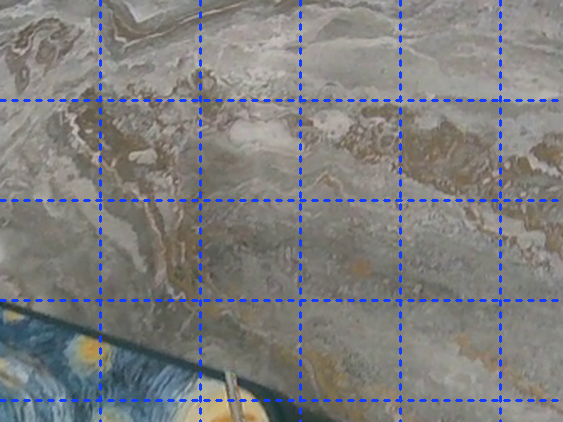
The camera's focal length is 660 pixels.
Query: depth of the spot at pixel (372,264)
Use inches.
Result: 9.7 inches
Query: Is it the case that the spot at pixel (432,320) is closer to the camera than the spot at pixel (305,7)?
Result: yes
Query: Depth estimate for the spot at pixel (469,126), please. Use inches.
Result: 10.0 inches
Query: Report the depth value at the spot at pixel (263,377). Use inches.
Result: 9.7 inches
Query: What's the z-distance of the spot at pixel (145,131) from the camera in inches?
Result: 12.5 inches
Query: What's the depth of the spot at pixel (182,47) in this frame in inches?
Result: 13.0 inches
